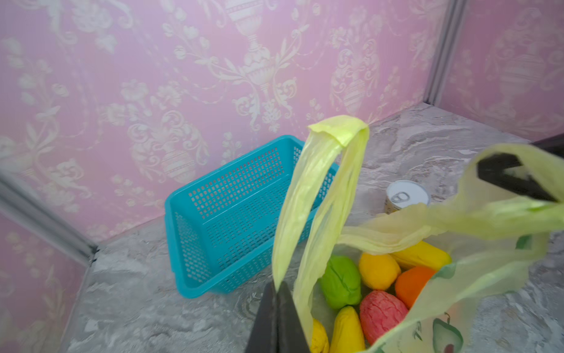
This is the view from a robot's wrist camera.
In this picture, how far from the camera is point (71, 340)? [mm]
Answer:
390 mm
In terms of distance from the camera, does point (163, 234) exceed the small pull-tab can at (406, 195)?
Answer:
yes
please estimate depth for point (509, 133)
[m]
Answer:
0.560 m
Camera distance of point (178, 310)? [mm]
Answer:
392 mm
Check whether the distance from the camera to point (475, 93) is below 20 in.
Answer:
no
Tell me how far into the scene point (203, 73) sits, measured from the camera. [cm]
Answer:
46.0 cm
